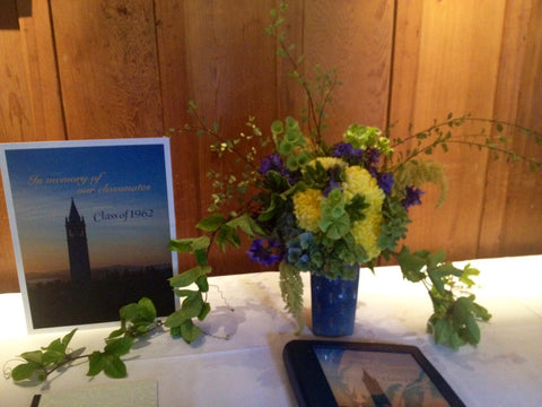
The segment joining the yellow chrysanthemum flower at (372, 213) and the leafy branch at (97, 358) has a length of 42.1 centimetres.
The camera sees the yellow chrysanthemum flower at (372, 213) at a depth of 84.0 centimetres.
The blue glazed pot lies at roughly 93.3 centimetres from the camera.
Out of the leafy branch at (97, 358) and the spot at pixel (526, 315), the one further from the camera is the spot at pixel (526, 315).
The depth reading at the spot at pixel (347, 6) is 113.0 centimetres.
